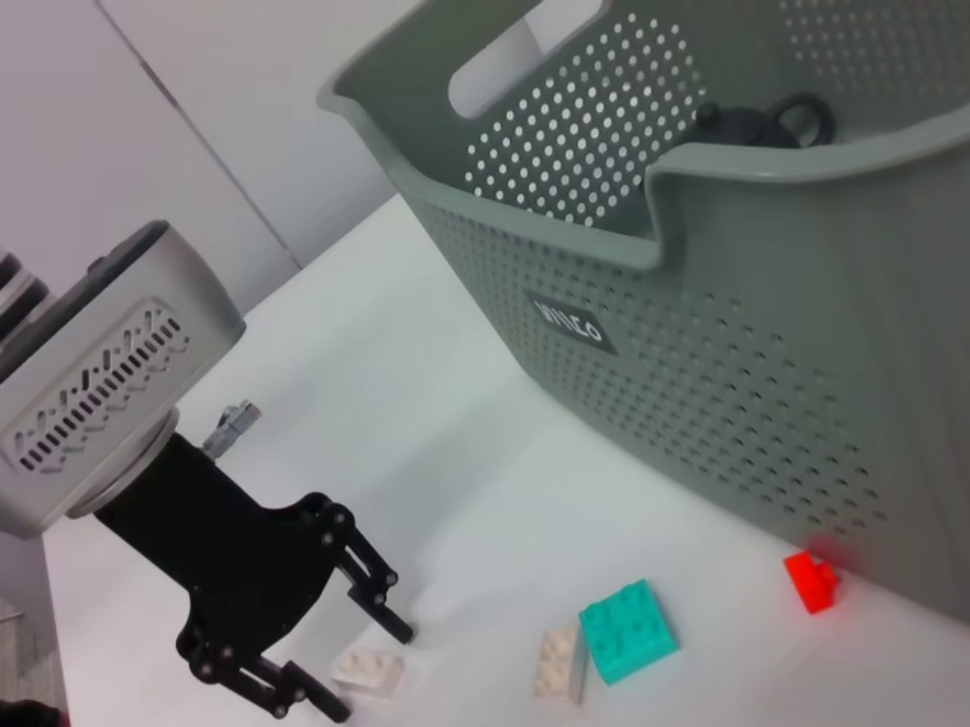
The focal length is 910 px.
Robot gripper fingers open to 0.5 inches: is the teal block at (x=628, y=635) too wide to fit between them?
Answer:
Yes
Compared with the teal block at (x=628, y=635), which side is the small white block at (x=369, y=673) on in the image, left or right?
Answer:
Left
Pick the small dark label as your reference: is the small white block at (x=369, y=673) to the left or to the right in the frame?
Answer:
Left
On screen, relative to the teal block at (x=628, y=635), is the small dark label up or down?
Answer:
Up
